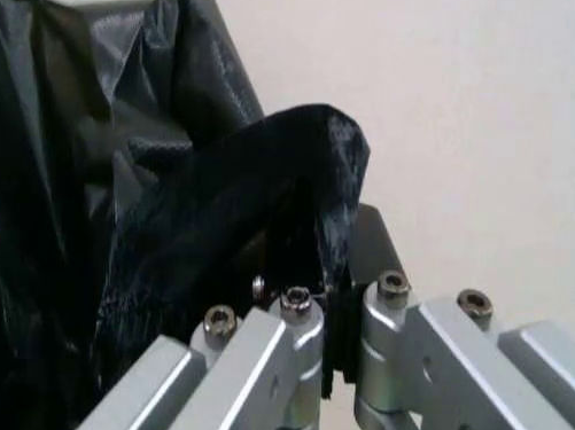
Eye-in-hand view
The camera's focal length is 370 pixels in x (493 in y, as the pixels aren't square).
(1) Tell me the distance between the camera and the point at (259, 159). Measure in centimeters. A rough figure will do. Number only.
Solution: 11
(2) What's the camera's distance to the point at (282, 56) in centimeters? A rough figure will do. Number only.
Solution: 23
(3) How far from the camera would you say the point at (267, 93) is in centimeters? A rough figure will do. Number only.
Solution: 23
